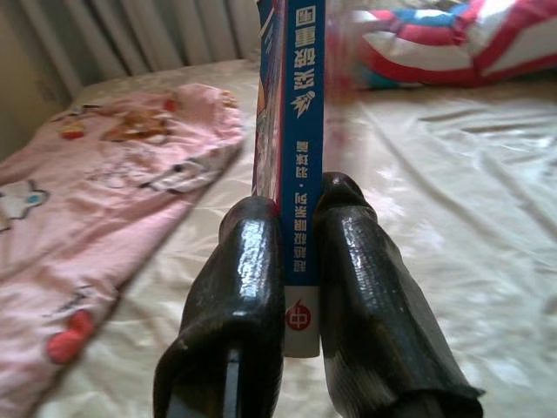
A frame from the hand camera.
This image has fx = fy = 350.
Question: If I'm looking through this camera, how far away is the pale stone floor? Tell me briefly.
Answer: This photo doesn't show any pale stone floor.

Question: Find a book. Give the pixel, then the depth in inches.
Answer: (300, 114), 3.2 inches

